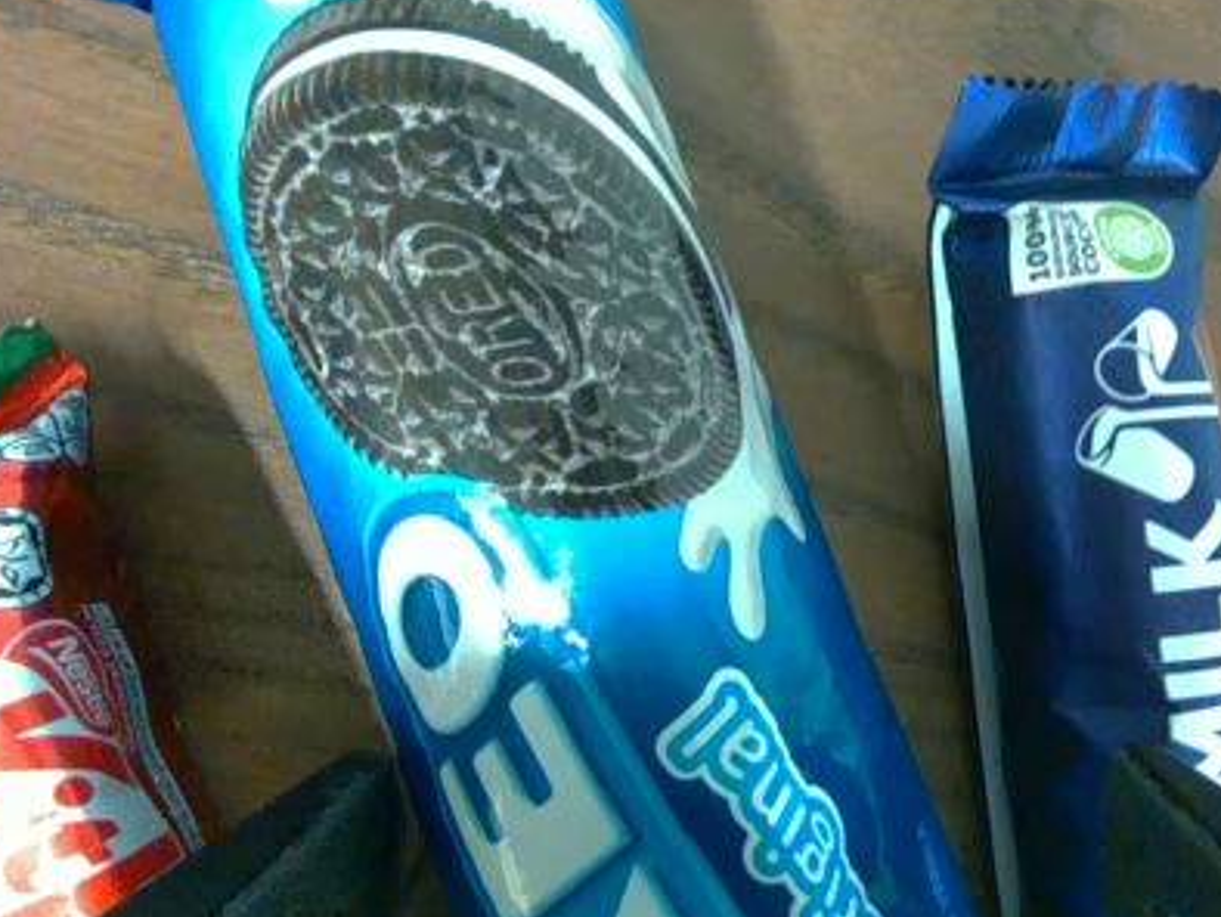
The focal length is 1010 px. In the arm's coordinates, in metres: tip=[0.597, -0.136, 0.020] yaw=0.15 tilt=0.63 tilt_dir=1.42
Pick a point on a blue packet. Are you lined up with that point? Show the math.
Blue packet: pixel (689, 838)
Spot straight below the gripper: (735, 826)
Error right in the image ≈ -0.008 m
Error up in the image ≈ 0.003 m
Image right, in the arm's axes = (cos(yaw), sin(yaw)) = (cos(0.15), sin(0.15)) = (0.989, 0.149)
Image up, in the arm's axes = (-sin(yaw), cos(yaw)) = (-0.149, 0.989)
Move = error right × image right + error up × image up = -0.008 × (0.989, 0.149) + 0.003 × (-0.149, 0.989) = (-0.008, 0.002) m
Target = tip + move = (0.597, -0.136) + (-0.008, 0.002) = (0.589, -0.134) m
Distance to move = √((-0.008)² + 0.002²) = 0.008 m
Lined up (within 0.02 m)? 0.008 < 0.02, so yes
